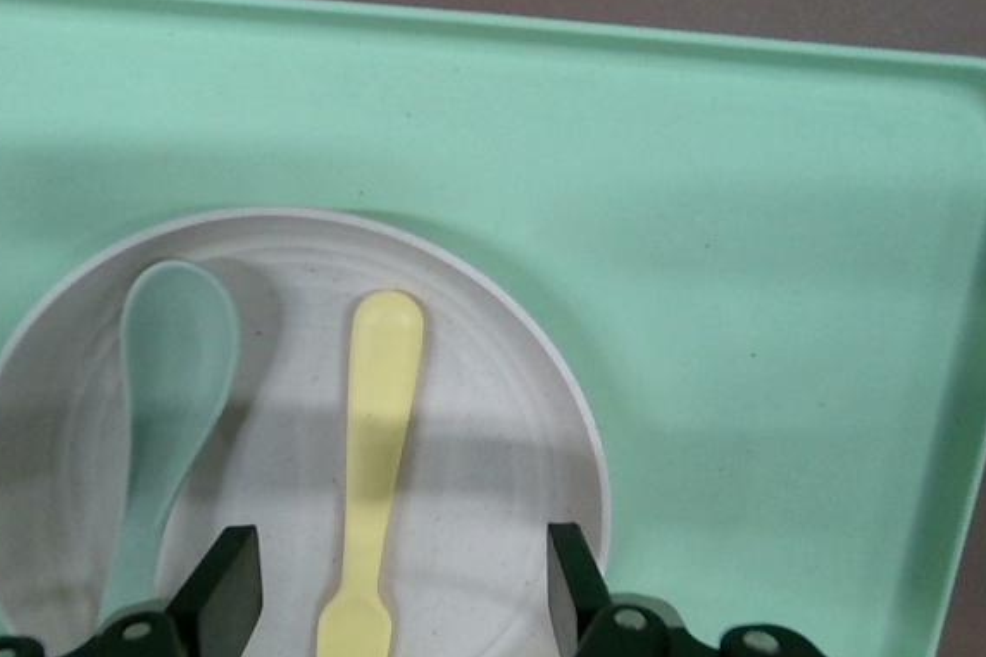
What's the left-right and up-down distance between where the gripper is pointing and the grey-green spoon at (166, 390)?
75 millimetres to the left, then 29 millimetres up

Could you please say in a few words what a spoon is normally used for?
Scooping and eating food

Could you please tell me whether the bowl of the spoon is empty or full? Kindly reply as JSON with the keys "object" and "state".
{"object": "spoon", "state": "empty"}

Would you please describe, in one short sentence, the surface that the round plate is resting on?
The plate is resting on a mint-green tray with a raised rim.

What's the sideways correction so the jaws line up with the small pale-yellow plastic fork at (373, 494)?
13 millimetres to the left

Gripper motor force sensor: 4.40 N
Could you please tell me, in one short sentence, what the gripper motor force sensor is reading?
The gripper motor force sensor is reading 4.40 N.

